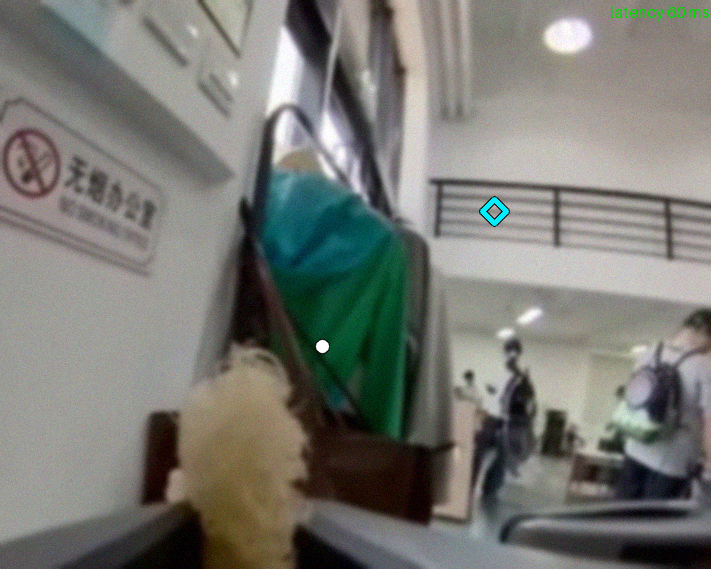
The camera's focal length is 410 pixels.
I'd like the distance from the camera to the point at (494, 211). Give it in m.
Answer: approximately 5.44 m
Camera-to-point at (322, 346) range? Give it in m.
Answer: approximately 0.73 m
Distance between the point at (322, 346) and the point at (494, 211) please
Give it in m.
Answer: approximately 5.17 m
